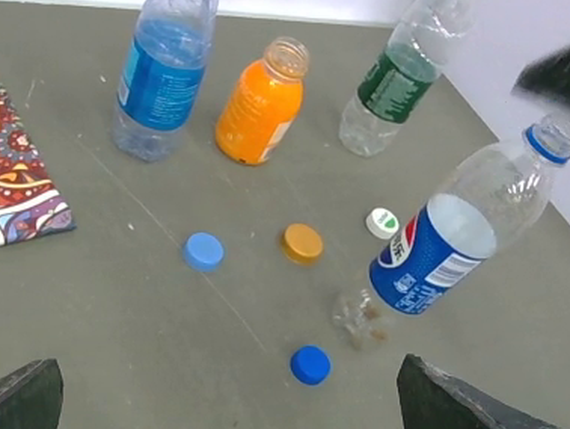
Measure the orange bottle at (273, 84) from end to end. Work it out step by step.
Real size ≈ 11.9 cm
Opposite edges: (236, 159), (295, 41)
Size in pixels = √((295 − 236)² + (159 − 41)²) = 132 px
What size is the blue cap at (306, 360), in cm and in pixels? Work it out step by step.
Real size ≈ 3.0 cm
Opposite edges: (297, 351), (324, 378)
Size in pixels = √((324 − 297)² + (378 − 351)²) = 38 px
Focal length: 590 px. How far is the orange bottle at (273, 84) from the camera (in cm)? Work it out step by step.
Distance = focal length × real size / size in pixels = 590 × 11.9 / 132 = 53.2 cm
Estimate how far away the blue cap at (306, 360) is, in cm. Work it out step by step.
Distance = focal length × real size / size in pixels = 590 × 3.0 / 38 = 46.6 cm
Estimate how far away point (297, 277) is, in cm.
52.9
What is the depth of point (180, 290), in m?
0.474
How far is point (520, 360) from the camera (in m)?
0.579
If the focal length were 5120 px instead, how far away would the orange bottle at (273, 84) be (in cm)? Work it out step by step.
Distance = focal length × real size / size in pixels = 5120 × 11.9 / 132 = 461.6 cm
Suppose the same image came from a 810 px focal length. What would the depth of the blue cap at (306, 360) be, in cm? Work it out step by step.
Distance = focal length × real size / size in pixels = 810 × 3.0 / 38 = 63.9 cm
